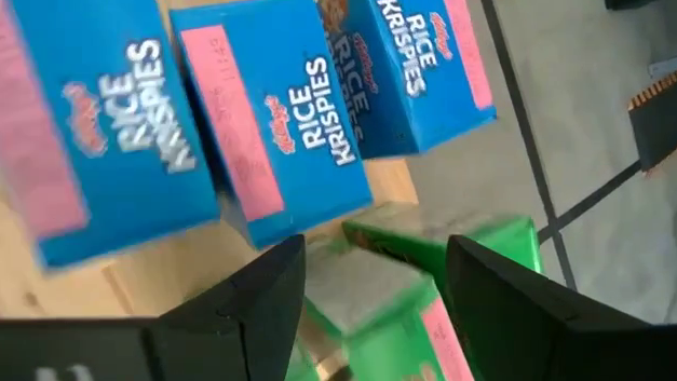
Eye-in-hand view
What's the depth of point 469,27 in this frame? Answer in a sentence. From the look of it, point 469,27 is 13.1 cm from the camera.
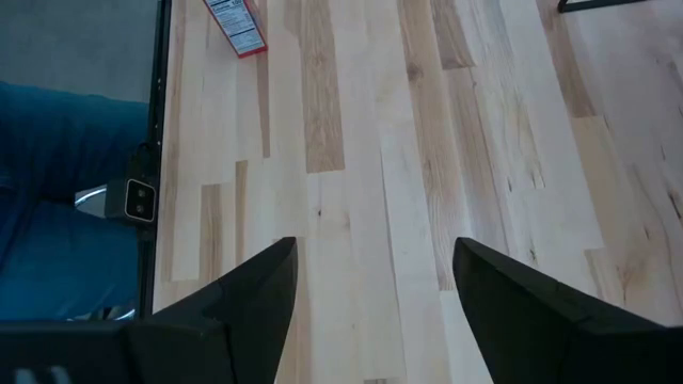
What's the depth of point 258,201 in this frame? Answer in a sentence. From the look of it, point 258,201 is 41.0 cm from the camera.
